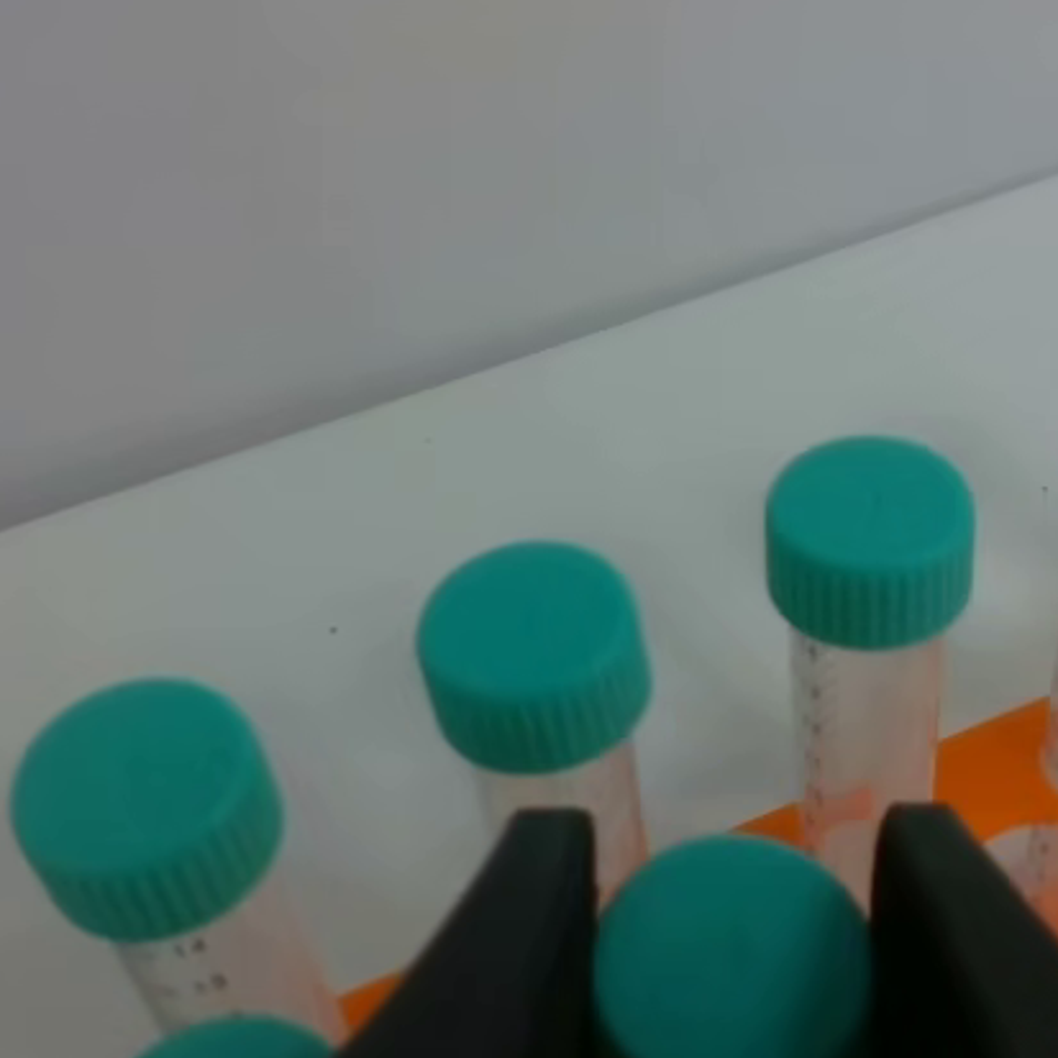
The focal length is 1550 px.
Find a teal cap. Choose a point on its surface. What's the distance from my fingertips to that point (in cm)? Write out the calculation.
Where the fingertips would meet: pixel (742, 919), depth ≈ 12.4 cm
Teal cap: pixel (144, 795), depth ≈ 13.2 cm
Ahead = object depth - fingertip depth = 13.2 - 12.4 = 0.8 cm
Right of the fingertips ≈ -5.0 cm
Down from the fingertips ≈ -0.9 cm
Total distance = sqrt(ahead^2 + right^2 + down^2) = sqrt(0.8^2 + (-5.0)^2 + (-0.9)^2) = 5.1 cm
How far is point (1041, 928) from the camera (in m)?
0.100
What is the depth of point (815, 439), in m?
0.356
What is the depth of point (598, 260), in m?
0.385
